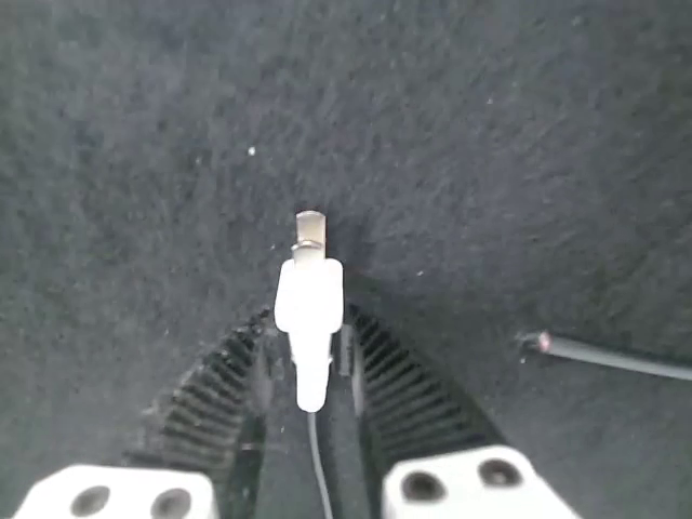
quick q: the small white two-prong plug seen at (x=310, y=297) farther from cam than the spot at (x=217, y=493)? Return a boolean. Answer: True
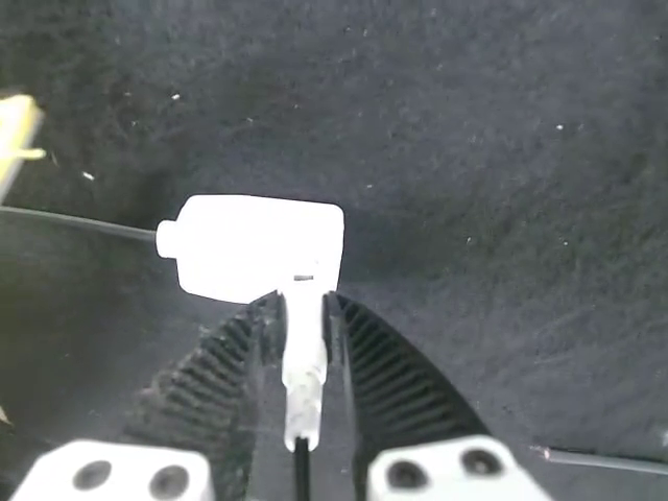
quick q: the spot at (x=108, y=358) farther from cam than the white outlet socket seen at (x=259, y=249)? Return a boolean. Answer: True
